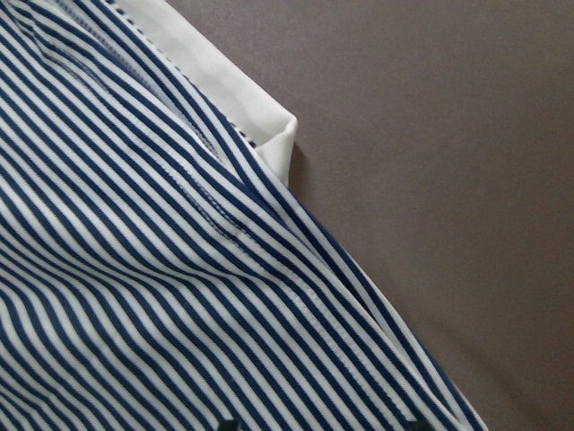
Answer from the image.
Between the spot at (156, 409) and the spot at (67, 280), how far is it?
A. 18 millimetres
B. 35 millimetres
C. 68 millimetres
D. 9 millimetres
C. 68 millimetres
For the log: distance between the spot at (255, 109) and the spot at (39, 55)?
A. 59 millimetres
B. 107 millimetres
C. 197 millimetres
B. 107 millimetres
Compute the depth of the spot at (300, 189) in camera coordinates.
A. 524 millimetres
B. 187 millimetres
C. 313 millimetres
D. 878 millimetres
B. 187 millimetres
